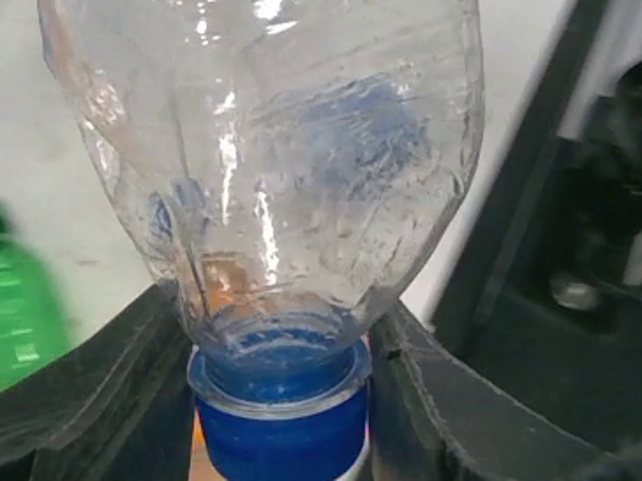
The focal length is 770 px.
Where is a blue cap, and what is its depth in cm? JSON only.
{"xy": [284, 444], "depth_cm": 10.5}
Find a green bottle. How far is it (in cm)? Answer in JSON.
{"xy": [4, 319], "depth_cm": 36.9}
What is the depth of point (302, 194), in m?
0.091
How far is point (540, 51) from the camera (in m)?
0.622
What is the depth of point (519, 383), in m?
0.479
